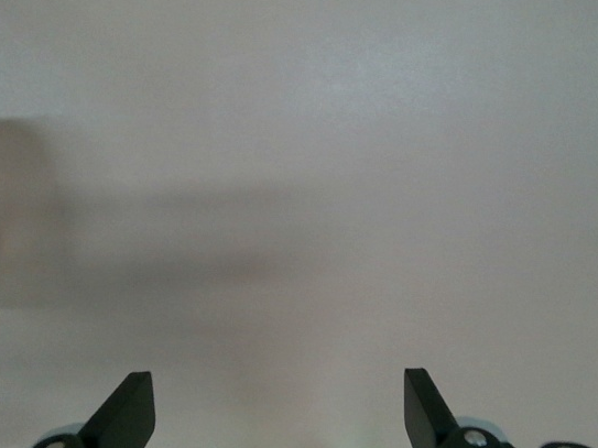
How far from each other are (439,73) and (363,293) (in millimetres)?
317

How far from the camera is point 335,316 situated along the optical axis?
626 millimetres

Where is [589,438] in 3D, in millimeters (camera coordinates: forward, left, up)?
(667, -466, -344)

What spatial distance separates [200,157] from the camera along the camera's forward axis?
576mm

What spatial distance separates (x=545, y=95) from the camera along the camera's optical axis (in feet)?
1.796

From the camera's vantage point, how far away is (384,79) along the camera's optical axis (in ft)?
1.796

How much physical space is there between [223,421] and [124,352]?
186 mm

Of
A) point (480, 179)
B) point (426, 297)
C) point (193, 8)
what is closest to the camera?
point (193, 8)

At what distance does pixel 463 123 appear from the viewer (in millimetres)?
558

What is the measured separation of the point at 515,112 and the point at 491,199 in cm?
11.9

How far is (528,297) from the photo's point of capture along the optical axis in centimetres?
61.3

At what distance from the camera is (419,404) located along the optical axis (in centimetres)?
12.7

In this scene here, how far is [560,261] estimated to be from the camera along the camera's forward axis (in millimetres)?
599

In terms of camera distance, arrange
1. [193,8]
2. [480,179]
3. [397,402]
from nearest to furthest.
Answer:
[193,8]
[480,179]
[397,402]

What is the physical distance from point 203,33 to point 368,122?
0.239 metres

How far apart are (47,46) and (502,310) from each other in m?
0.719

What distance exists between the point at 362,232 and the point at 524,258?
0.236m

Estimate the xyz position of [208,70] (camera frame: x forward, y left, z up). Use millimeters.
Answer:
(549, 116, 197)

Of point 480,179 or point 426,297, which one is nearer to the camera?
point 480,179

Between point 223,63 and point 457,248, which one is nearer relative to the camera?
point 223,63

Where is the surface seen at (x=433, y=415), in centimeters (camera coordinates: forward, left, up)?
(11.6, -3.7, -5.3)

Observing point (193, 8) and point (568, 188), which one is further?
point (568, 188)

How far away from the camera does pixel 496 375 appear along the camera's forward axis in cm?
64.4
